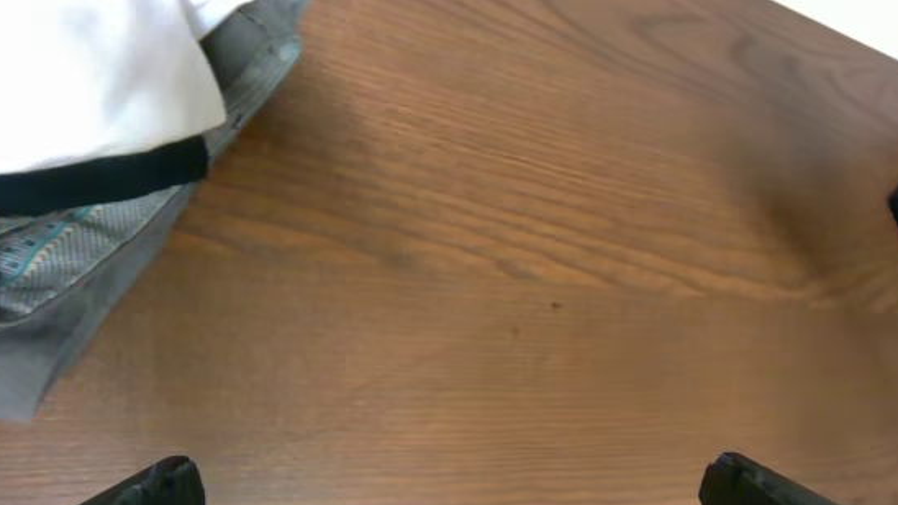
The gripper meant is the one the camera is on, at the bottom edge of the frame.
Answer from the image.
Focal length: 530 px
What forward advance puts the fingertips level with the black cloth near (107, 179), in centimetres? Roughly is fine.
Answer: Roughly 12 cm.
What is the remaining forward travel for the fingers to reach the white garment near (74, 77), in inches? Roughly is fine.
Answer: Estimated 4 in.
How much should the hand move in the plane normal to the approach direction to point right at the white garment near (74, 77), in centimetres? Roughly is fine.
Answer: The gripper should go 12 cm left and 6 cm up.
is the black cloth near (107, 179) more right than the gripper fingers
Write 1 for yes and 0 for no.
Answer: 0
